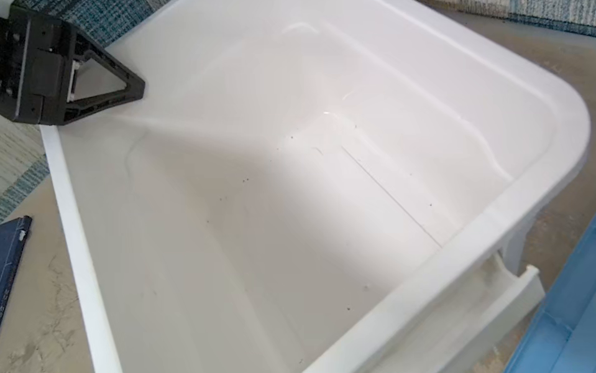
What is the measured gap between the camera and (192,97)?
40.1 cm

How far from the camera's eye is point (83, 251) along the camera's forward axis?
0.803 feet

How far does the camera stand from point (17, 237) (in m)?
0.578

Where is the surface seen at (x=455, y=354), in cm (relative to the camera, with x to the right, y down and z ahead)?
(7.6, 7.6, 19.1)

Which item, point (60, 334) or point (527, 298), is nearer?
point (527, 298)

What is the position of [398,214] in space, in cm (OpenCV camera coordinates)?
(8.9, 2.3, 35.9)

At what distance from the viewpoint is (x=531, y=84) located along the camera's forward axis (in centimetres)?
18.2

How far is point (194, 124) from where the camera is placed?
0.412 metres

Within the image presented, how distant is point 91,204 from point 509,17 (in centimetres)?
46.1

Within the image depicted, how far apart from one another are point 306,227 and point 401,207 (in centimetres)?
8.8

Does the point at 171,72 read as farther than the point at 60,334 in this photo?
No

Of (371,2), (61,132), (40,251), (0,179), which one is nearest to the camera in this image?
(371,2)

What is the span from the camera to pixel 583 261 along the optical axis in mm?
279

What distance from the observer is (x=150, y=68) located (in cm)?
37.3

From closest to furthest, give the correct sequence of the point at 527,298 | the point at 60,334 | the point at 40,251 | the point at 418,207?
the point at 527,298 < the point at 418,207 < the point at 60,334 < the point at 40,251

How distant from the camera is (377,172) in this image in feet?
1.259

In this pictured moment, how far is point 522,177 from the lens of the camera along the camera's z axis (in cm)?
15.8

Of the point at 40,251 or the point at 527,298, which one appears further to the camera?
the point at 40,251

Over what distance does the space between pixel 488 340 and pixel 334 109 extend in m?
0.269

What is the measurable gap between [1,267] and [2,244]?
1.41 inches

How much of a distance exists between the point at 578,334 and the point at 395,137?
0.191 meters

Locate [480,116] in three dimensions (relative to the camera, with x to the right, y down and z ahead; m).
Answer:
(0.105, -0.037, 0.229)

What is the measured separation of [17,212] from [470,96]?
0.618 m
